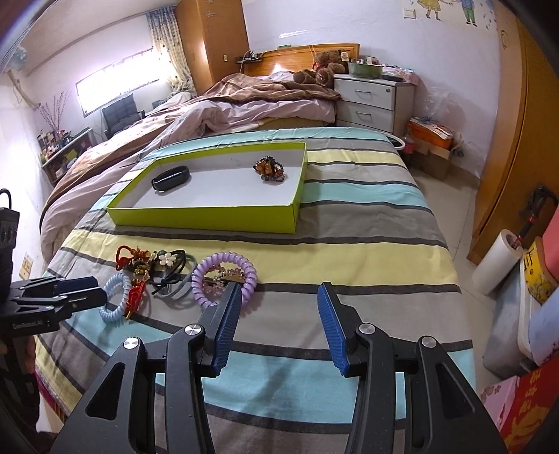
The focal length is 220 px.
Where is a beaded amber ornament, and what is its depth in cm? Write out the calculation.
Position in the image: (269, 169)
Edges: (261, 158), (280, 182)
Size in pixels = sqrt((280 - 261)^2 + (182 - 158)^2) = 31 px
Actual size: about 4.0 cm
Depth = focal length * actual size / size in pixels = 220 * 4.0 / 31 = 28.4 cm
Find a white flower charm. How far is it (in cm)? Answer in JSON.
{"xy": [168, 259], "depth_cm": 18.6}
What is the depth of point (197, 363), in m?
0.062
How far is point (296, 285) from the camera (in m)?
0.166
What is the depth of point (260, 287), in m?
0.169
